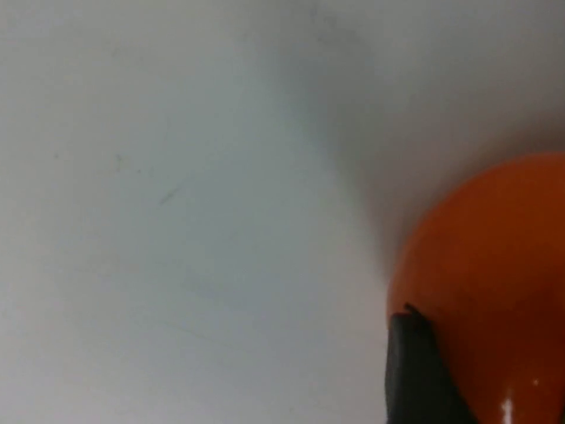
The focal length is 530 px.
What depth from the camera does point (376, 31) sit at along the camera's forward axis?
0.419ft

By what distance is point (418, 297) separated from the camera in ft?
0.380

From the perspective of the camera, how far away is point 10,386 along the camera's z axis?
134mm

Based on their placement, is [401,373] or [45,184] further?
[45,184]

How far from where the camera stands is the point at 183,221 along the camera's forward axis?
0.131m

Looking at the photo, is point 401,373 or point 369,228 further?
point 369,228

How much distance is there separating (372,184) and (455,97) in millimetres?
31

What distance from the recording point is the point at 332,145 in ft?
0.438

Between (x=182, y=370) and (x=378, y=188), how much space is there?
7.1cm

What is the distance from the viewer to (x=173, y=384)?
0.144m

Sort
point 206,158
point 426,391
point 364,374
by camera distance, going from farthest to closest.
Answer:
point 364,374
point 206,158
point 426,391

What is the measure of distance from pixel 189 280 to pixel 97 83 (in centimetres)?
5.2

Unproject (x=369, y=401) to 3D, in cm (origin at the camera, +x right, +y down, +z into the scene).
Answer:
(2.6, 5.8, 16.0)

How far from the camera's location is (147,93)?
0.121 metres

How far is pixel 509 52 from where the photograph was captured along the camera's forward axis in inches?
5.37

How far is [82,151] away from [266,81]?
45 millimetres

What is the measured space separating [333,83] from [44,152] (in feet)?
0.223

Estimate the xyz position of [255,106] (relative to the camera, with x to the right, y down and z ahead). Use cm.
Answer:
(-0.6, -2.5, 12.7)

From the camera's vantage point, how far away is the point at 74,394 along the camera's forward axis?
0.453 ft

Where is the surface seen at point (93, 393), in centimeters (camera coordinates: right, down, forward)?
(-4.9, 4.7, 13.9)

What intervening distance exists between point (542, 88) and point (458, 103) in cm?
2.5

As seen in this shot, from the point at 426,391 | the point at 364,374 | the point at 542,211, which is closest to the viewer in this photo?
the point at 426,391

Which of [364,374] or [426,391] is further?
[364,374]
